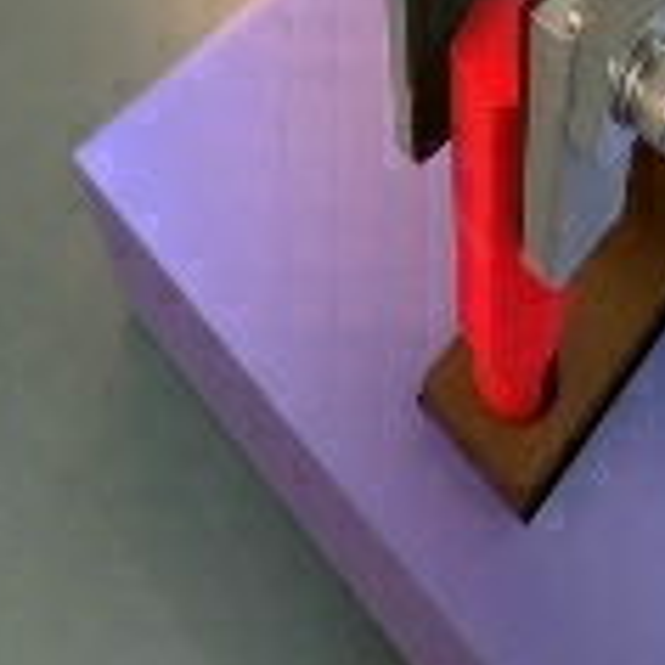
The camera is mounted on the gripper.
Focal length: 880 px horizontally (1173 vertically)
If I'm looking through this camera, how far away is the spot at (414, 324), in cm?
20.8 cm
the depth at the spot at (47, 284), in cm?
28.2 cm
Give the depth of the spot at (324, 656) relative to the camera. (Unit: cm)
23.2 cm
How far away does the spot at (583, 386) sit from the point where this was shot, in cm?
18.9 cm
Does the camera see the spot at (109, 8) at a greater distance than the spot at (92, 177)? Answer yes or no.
yes
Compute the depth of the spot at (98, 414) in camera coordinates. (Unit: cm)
26.4 cm
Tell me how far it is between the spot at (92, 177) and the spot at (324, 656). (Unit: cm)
10.9 cm
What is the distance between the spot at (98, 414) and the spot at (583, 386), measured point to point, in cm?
14.3 cm
